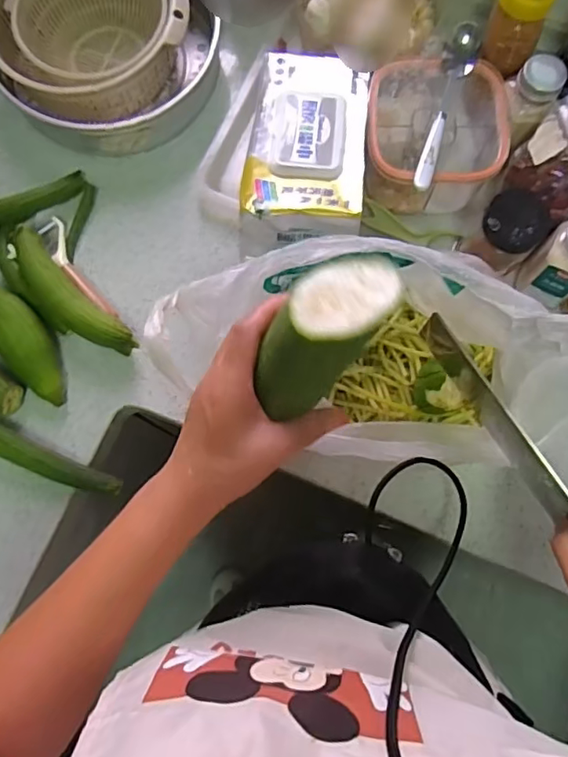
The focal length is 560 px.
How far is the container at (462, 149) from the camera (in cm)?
59.0
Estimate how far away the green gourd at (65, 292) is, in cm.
56.8
